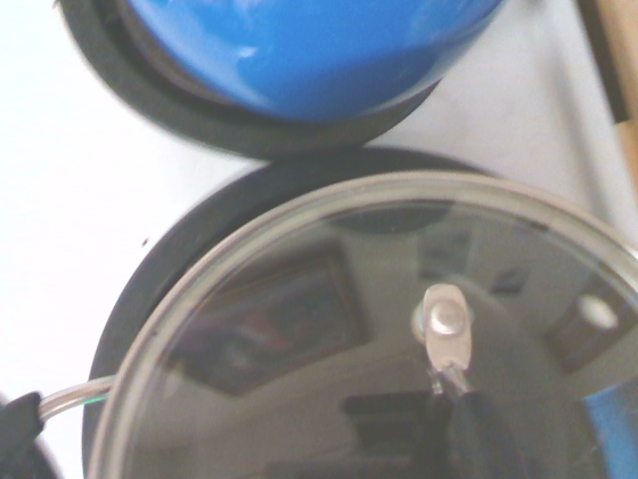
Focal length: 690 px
<question>Estimate depth: the surface at (2,365). Tell me briefly.</question>
<answer>I'd say 11.1 inches.</answer>
<question>what is distance of the surface at (440,86) to the camera
Tell me briefly.</question>
<answer>Approximately 12.5 inches.</answer>
<question>What distance is the surface at (119,143) from the camera at? Tell me briefly.</question>
<answer>Somewhere near 11.7 inches.</answer>
<question>is the surface at (548,55) further away than 6 inches from cam
Write 1 for yes and 0 for no.</question>
<answer>1</answer>
<question>Guess how far the surface at (247,38) is from the lens. Tell me briefly.</question>
<answer>8.6 inches, roughly.</answer>
<question>Does the surface at (230,80) sit beyond the 5 inches mark from the camera? Write 1 for yes and 0 for no.</question>
<answer>1</answer>
<question>Does the surface at (320,19) lie beyond 20 inches of the camera? Write 1 for yes and 0 for no.</question>
<answer>0</answer>
